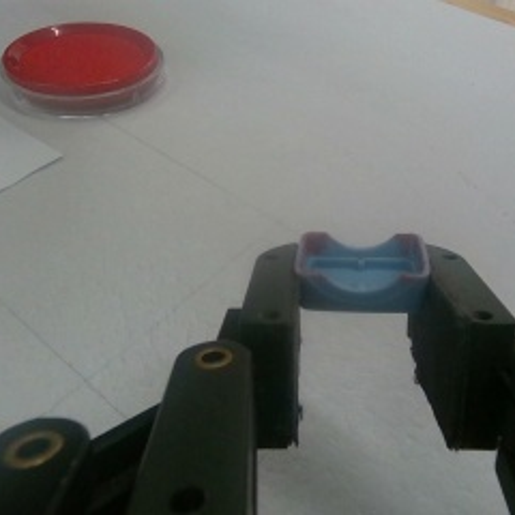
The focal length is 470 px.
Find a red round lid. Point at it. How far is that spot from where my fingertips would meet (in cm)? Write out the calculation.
Where the fingertips would meet: pixel (351, 284), depth ≈ 11.2 cm
Red round lid: pixel (69, 59), depth ≈ 24.3 cm
Forward = object depth - fingertip depth = 24.3 - 11.2 = 13.1 cm
Right of the fingertips ≈ -13.7 cm
Down from the fingertips ≈ -11.0 cm
Total distance = √(forward² + right² + down²) = √(13.1² + (-13.7)² + (-11.0)²) = 21.9 cm
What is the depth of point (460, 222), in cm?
20.5
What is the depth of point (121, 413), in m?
0.134
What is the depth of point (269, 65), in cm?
28.4
